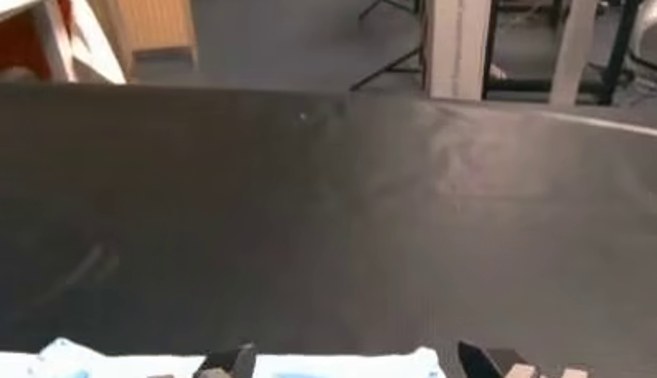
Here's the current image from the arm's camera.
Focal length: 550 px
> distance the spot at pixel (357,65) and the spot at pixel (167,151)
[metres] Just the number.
2.320
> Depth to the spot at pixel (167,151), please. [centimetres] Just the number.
45.5
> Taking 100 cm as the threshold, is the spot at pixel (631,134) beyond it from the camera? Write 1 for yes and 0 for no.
0
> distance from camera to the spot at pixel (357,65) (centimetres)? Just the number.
268.8
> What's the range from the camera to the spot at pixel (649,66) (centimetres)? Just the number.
244.9
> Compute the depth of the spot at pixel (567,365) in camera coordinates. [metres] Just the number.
0.267
